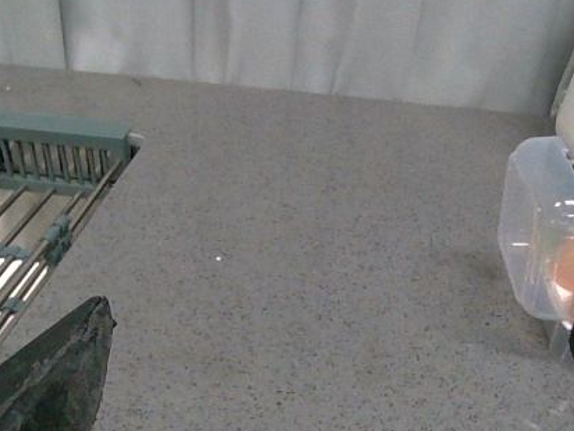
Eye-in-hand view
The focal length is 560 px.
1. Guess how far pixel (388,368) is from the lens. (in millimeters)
About 359 millimeters
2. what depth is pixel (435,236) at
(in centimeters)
About 48.8 centimeters
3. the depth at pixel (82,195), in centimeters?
About 61.9 centimeters
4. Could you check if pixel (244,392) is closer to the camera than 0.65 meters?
Yes
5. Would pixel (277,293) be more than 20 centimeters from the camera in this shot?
Yes
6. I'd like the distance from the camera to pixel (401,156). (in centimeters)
About 61.5 centimeters
